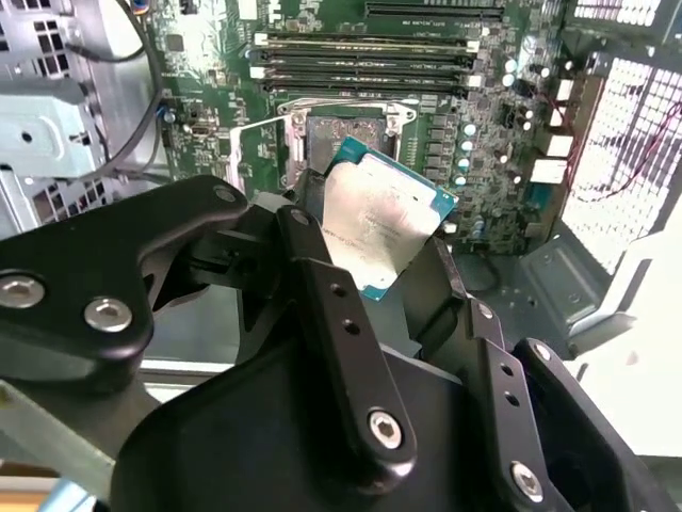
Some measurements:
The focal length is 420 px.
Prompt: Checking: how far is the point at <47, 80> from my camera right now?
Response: 26.8 centimetres

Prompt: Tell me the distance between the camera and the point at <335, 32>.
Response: 28.6 centimetres

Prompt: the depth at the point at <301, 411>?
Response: 7.0 centimetres

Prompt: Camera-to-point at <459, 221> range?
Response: 35.9 centimetres

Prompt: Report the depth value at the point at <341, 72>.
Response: 29.7 centimetres

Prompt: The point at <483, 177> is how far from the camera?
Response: 33.8 centimetres

